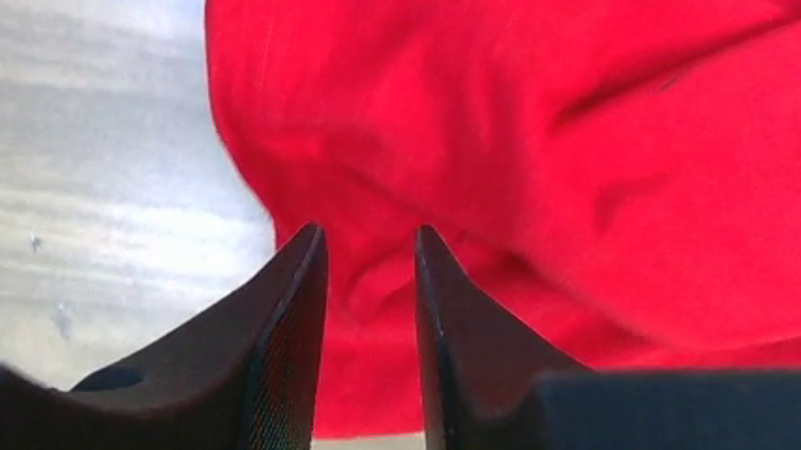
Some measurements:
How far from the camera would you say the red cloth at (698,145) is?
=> Approx. 8.0 inches
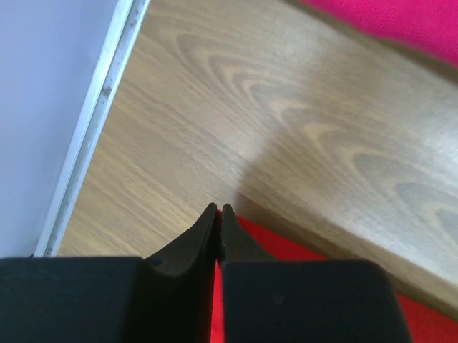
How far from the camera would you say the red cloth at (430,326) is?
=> Approx. 6.0 inches
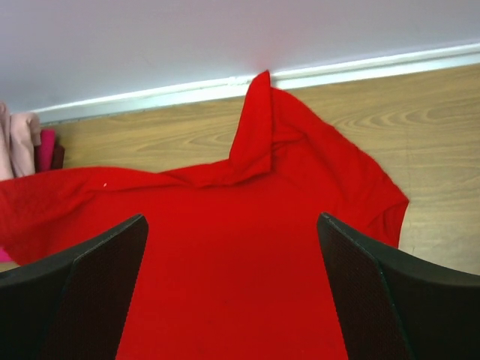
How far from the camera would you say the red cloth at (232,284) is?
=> Approx. 15.6 inches
